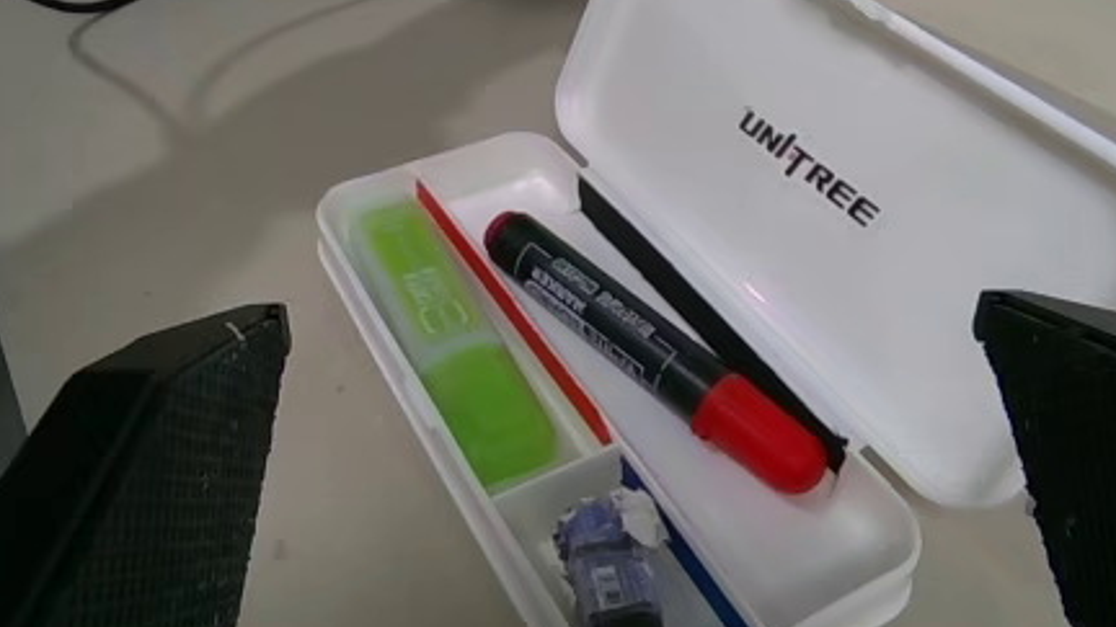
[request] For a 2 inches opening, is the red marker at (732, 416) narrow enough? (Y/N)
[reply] Y.
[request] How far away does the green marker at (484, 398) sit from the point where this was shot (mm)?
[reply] 266
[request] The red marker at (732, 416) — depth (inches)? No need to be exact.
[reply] 10
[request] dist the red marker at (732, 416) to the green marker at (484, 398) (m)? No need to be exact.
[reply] 0.06
